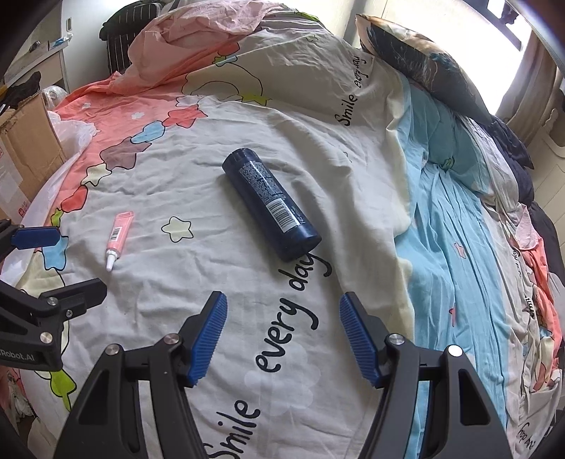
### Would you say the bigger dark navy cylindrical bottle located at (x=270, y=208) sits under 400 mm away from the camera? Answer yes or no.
yes

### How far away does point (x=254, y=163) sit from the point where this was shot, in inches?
8.3 in

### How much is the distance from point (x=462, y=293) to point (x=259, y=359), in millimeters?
260 mm

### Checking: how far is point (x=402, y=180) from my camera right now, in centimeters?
25.3 cm

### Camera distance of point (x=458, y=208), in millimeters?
300 mm

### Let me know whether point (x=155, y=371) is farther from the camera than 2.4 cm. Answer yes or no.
yes

